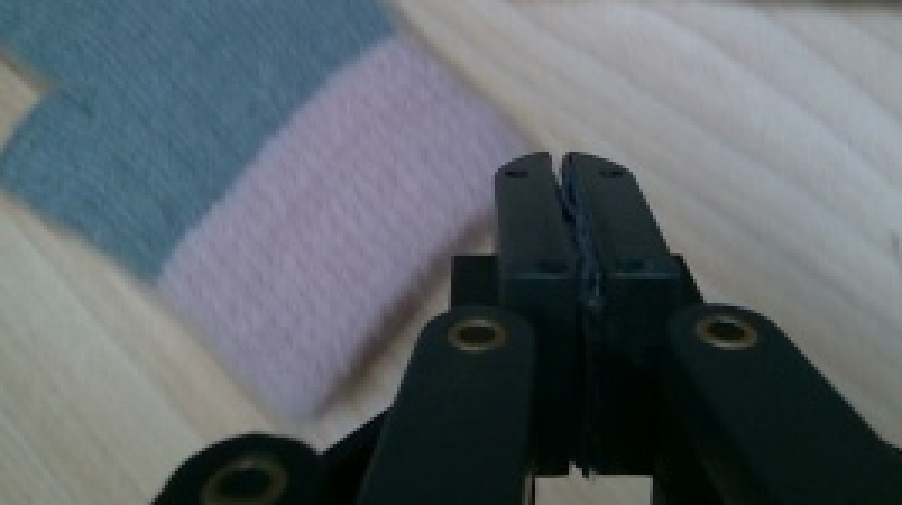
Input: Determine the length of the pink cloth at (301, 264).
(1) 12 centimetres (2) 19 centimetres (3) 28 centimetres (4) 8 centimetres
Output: 4
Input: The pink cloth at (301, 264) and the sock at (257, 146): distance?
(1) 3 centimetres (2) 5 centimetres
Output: 1
